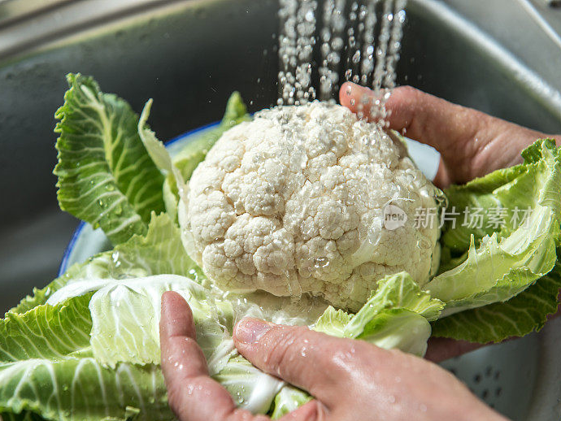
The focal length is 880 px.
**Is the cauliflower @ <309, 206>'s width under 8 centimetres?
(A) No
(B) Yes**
(A) No

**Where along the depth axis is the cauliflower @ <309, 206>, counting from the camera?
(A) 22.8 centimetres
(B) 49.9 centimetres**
(B) 49.9 centimetres

